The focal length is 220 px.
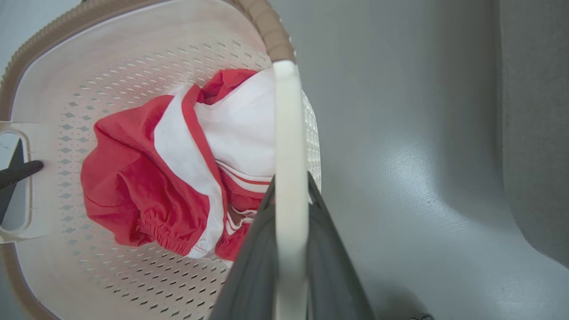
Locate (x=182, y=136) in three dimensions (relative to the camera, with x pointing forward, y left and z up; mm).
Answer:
(183, 86, 19)

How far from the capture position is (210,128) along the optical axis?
196 mm

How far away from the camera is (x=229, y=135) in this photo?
7.56 inches

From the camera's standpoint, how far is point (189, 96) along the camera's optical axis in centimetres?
19.6

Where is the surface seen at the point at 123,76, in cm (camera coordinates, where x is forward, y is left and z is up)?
(22.2, 16.9, 8.6)

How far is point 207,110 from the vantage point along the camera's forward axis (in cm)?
20.0

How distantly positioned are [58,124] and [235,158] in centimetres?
20.8

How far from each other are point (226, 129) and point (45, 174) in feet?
0.683

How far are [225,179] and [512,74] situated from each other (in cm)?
28.8

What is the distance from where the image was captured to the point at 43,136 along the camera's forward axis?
8.46 inches

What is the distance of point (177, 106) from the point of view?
0.603 ft

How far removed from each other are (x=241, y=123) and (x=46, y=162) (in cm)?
22.0

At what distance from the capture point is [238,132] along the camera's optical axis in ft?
0.622

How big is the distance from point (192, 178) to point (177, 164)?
0.018 metres

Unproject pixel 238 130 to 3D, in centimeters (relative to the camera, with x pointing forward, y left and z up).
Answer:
(19.0, 4.0, 2.4)

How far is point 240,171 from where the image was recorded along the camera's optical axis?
0.190 m

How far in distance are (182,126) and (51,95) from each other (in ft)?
0.522

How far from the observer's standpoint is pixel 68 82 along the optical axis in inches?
8.23
